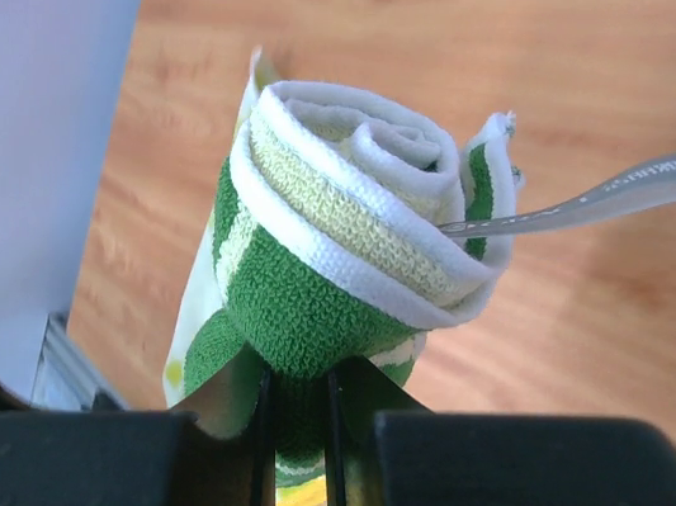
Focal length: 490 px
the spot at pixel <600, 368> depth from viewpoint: 30.9 centimeters
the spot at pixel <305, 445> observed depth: 10.7 centimeters
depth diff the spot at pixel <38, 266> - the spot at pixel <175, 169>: 15.5 centimeters
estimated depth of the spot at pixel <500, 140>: 12.5 centimeters
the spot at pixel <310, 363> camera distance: 9.9 centimeters
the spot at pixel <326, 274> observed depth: 9.3 centimeters
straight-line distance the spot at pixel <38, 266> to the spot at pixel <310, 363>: 80.3 centimeters
